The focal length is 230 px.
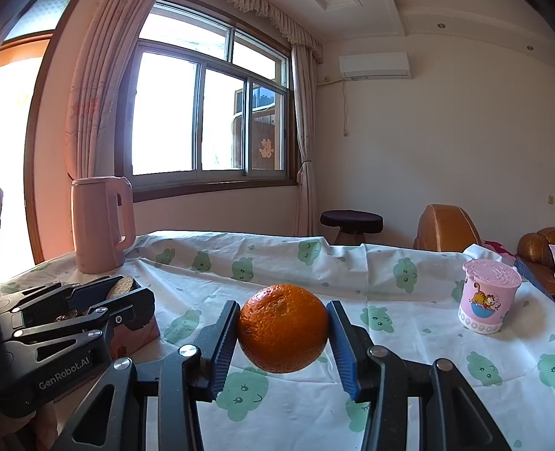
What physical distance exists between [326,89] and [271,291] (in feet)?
9.425

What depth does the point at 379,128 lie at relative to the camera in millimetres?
2147

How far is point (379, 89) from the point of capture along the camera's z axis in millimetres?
2042

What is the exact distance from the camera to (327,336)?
3.91 inches

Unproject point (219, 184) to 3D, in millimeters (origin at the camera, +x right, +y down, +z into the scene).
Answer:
(-418, -303, 1637)

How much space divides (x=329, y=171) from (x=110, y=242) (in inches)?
95.23

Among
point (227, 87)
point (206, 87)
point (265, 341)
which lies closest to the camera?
point (265, 341)

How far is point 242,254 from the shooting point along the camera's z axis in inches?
16.92

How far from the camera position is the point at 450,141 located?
5.653 feet

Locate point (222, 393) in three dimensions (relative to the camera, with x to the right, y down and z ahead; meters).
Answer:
(-0.052, 0.152, 0.167)

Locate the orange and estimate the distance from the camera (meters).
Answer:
[283,328], 0.092 meters

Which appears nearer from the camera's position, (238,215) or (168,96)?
(168,96)

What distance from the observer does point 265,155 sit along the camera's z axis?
2.220 meters

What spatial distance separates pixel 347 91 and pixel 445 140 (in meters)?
1.204

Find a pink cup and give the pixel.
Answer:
[490,296]

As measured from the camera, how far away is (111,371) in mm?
53

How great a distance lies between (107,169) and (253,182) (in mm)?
1209

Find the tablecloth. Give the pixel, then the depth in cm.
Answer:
(316, 420), 13.6 cm

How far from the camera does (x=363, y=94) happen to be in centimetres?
215.6

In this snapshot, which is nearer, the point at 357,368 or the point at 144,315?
the point at 357,368
